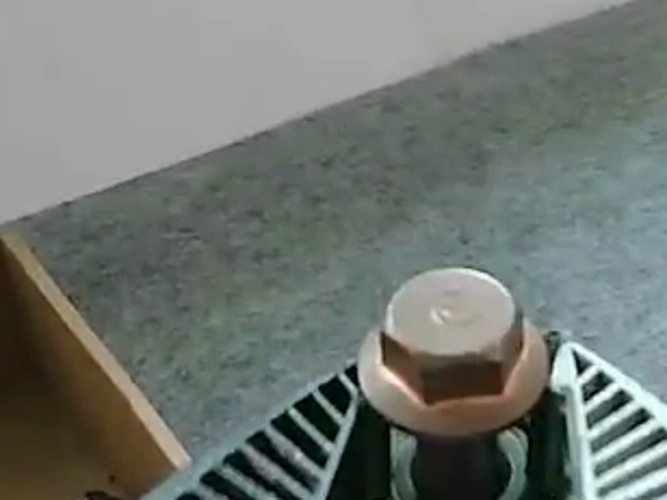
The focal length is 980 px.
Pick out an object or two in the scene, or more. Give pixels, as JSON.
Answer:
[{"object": "box wall", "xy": [76, 345]}, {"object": "bolt", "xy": [453, 340]}]

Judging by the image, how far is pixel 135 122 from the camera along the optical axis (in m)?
0.48

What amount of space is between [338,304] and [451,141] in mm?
127

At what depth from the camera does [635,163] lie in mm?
455

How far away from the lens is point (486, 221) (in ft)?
1.39

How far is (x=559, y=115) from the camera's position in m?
0.49

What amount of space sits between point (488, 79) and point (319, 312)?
0.652 feet

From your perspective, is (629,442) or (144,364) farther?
(144,364)

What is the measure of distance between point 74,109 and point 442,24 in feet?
0.68

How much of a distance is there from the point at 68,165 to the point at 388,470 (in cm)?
38.2

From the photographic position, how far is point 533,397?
10.6 cm

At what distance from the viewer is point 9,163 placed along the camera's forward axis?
1.505ft

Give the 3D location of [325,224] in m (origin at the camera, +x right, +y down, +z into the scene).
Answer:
(-0.003, -0.011, 0.423)

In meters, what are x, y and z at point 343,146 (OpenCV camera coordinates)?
(0.005, -0.050, 0.470)

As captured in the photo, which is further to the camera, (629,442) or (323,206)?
(323,206)

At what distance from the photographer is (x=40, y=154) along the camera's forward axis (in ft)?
1.52

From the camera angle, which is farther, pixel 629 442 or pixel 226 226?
pixel 226 226

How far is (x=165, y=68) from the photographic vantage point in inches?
18.57
